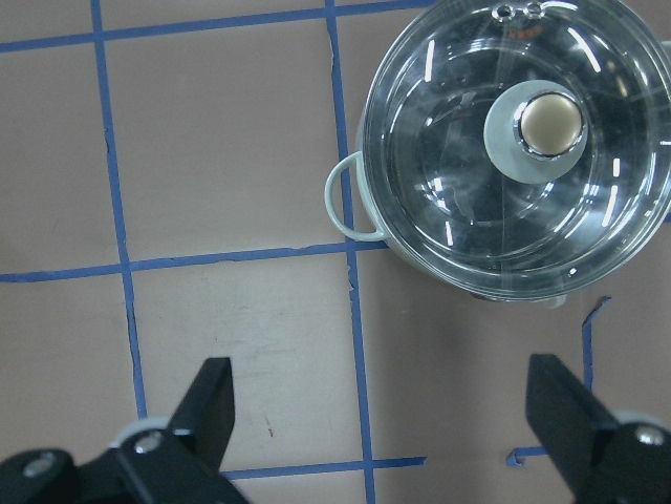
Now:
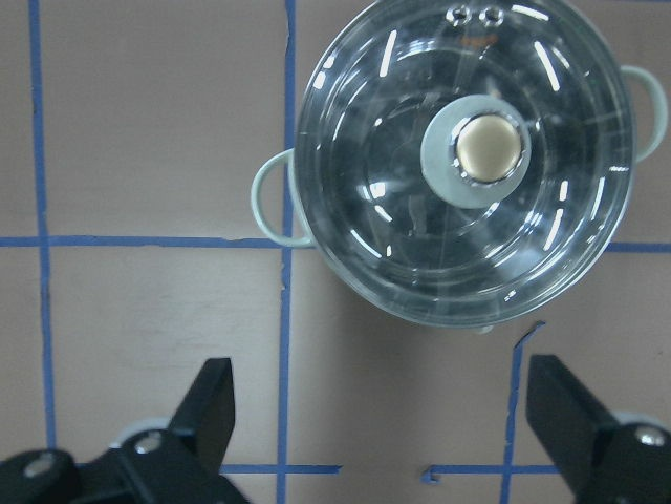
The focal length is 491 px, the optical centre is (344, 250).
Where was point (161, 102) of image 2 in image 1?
[224, 128]
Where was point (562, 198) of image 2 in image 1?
[616, 175]
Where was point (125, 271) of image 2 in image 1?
[203, 288]
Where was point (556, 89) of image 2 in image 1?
[598, 71]
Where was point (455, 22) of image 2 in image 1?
[500, 19]
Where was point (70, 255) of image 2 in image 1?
[152, 278]
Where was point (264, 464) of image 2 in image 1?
[351, 461]
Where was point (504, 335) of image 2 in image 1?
[568, 313]
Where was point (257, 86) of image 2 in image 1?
[310, 104]
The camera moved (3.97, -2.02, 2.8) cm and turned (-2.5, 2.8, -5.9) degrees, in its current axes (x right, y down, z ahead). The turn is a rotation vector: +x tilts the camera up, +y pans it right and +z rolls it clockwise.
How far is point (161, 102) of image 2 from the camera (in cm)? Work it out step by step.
Same point in image 1: (224, 128)
Lens distortion: small
Without the rotation = (224, 128) rotated by (2.5, -2.8, 5.9) degrees = (211, 90)
Disparity in x = 211 - 161 = 50 px
Pixels from centre = 211 - 344 = -133 px
Depth = (focal length * move right - pixels from centre * move ahead) / disparity = (491 * 3.97 - (-133) * 2.8) / 50 = (1949.27 - (-372.4)) / 50 = 2321.67 / 50 = 46.4 cm
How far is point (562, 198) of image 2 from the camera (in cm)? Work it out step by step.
Same point in image 1: (616, 175)
Lens distortion: small
Without the rotation = (616, 175) rotated by (2.5, -2.8, 5.9) degrees = (594, 182)
Disparity in x = 594 - 562 = 32 px
Pixels from centre = 594 - 344 = 250 px
Depth = (focal length * move right - pixels from centre * move ahead) / disparity = (491 * 3.97 - 250 * 2.8) / 32 = (1949.27 - 700) / 32 = 1249.27 / 32 = 39.0 cm
